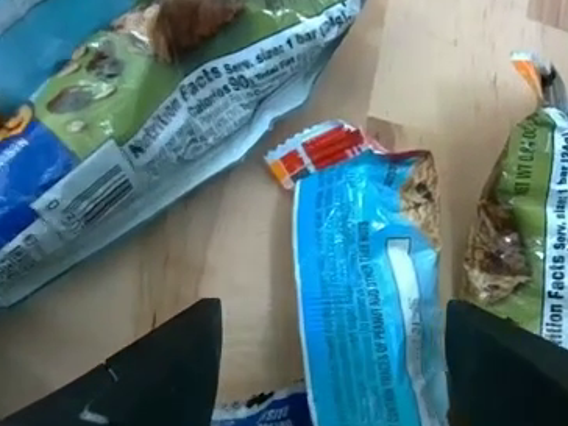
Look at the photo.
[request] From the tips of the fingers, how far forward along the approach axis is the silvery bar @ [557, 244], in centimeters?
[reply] About 1.4 cm
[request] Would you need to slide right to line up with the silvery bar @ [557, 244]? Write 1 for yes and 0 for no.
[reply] 1
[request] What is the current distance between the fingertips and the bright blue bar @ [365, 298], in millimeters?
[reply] About 9 mm
